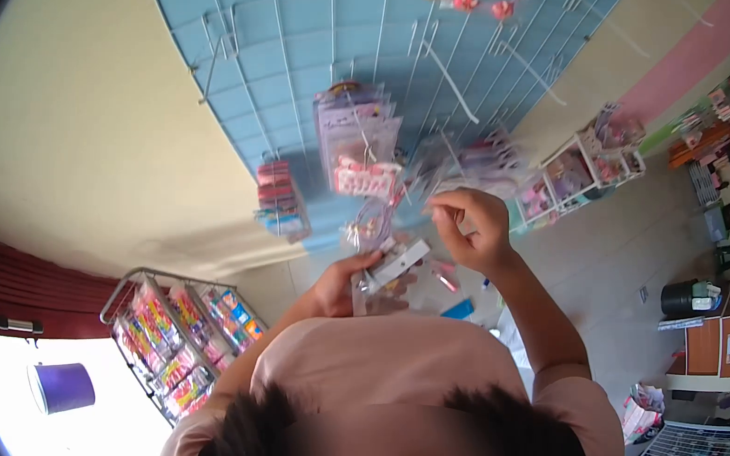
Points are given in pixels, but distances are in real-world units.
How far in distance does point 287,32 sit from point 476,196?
274mm

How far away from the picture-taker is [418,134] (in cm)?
55.8

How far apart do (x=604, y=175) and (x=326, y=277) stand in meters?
0.922

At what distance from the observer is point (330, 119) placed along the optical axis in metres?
0.344

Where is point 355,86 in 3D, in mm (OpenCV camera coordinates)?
(-15, -191, 355)

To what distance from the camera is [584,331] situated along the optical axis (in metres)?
1.159

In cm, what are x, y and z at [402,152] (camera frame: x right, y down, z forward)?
(7.0, -14.4, 53.6)

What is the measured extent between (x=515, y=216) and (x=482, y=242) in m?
1.233

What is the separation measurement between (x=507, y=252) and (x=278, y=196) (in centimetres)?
36.6

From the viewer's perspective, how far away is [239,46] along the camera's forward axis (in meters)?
0.251

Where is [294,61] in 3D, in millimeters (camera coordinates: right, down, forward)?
(-92, -207, 308)

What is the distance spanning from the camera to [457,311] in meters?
1.290

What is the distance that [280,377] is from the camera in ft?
0.649

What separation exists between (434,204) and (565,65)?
46.1 cm

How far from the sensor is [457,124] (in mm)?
551

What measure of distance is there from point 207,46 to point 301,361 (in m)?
0.332

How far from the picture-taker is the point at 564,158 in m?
0.897

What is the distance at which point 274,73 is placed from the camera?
314 millimetres
